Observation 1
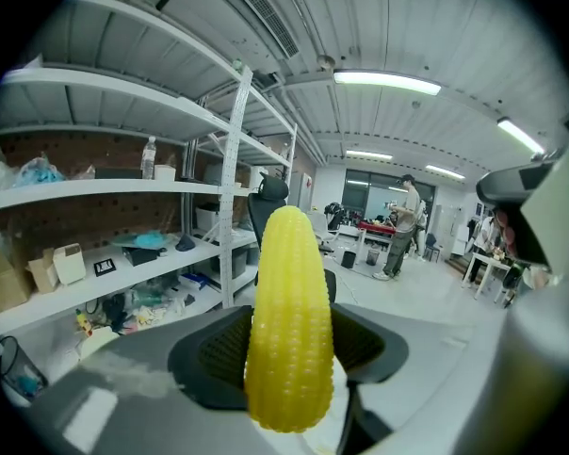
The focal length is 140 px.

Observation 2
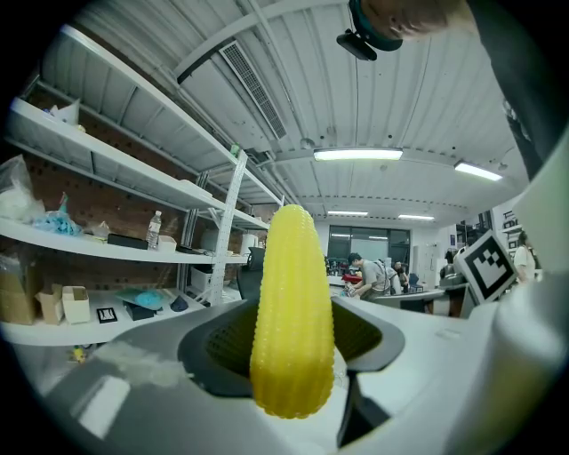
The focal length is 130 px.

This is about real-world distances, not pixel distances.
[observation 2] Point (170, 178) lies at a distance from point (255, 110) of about 4.2 ft.
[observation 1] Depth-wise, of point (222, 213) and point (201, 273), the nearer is point (222, 213).
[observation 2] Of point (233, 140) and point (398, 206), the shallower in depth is point (233, 140).
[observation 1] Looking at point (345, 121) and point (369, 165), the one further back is point (369, 165).
